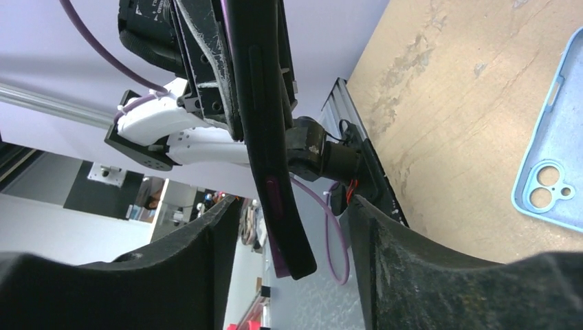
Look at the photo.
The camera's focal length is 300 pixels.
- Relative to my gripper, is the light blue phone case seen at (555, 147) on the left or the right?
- Looks like right.
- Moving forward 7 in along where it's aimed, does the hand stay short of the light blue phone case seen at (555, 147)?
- No.
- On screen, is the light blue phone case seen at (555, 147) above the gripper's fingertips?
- Yes.
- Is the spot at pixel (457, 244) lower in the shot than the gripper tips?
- Yes.
